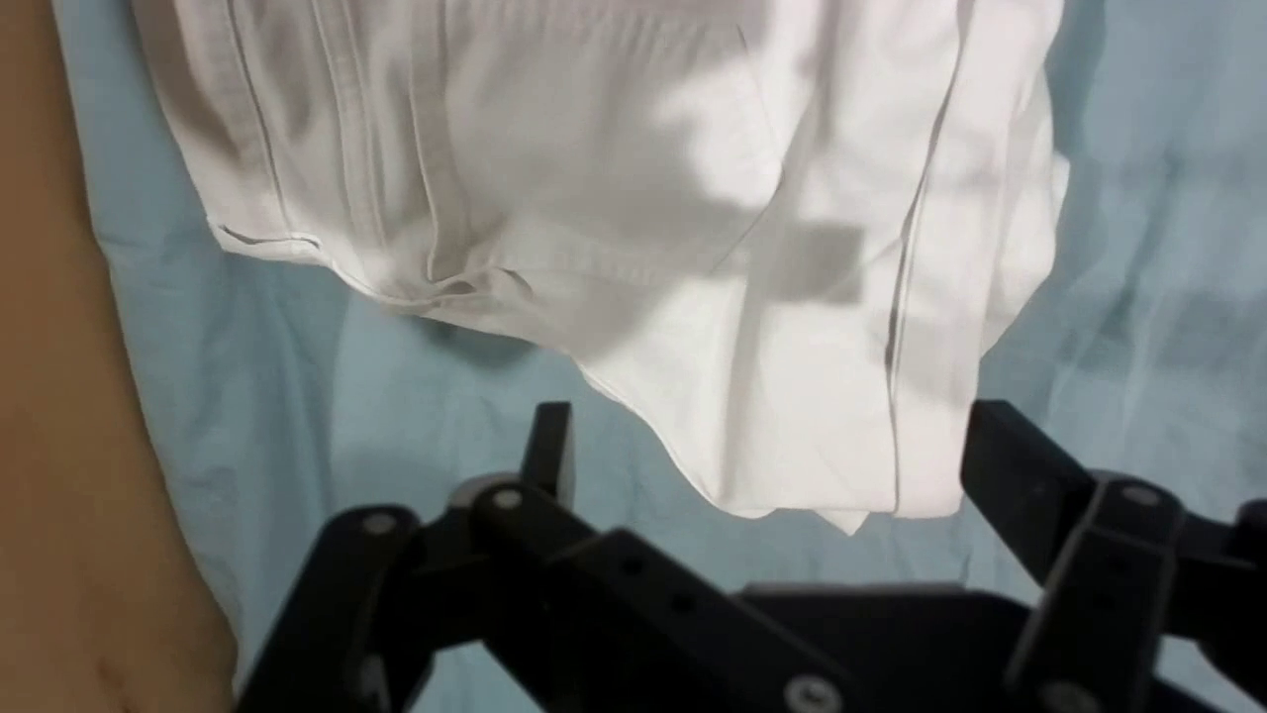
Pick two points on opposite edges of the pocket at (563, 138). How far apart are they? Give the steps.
Physical size ≈ 14.6 cm
Endpoints: (417, 142), (769, 133)
Size in pixels = √((769 − 417)² + (142 − 133)²) = 352 px
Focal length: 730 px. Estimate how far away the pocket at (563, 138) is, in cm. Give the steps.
Distance = focal length × physical size / size in pixels = 730 × 14.6 / 352 = 30.3 cm
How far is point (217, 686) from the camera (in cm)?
53.9
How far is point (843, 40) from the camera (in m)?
0.266
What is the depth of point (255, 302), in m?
0.375
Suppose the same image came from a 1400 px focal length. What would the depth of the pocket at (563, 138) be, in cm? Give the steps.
Distance = focal length × physical size / size in pixels = 1400 × 14.6 / 352 = 58.1 cm
